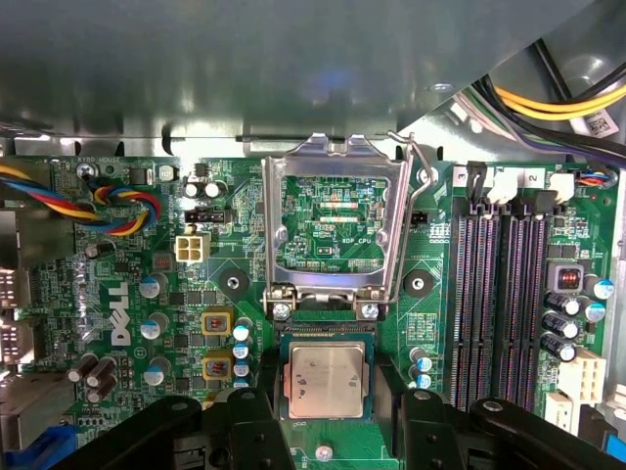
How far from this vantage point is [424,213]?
0.492 ft

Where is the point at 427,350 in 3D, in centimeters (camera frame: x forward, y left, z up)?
(16.1, -4.9, -4.5)

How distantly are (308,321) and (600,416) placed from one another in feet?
0.396

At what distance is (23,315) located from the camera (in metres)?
0.155

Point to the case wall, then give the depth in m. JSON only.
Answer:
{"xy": [293, 68], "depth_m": 0.072}

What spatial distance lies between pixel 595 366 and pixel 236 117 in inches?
6.55

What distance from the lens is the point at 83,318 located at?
157 mm

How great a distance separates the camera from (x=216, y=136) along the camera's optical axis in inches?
6.00

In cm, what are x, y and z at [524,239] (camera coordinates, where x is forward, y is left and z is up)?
(15.2, -8.4, 0.1)

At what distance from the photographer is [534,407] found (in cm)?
16.1

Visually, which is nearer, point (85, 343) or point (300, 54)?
point (300, 54)

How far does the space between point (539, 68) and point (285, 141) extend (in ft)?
0.359

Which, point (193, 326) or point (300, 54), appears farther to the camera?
point (193, 326)

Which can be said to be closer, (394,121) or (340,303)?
(394,121)

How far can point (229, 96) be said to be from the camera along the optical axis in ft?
0.305

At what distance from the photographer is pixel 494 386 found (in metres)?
0.160

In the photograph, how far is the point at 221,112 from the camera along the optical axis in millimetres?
110

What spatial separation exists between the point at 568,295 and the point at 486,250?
3.7 centimetres
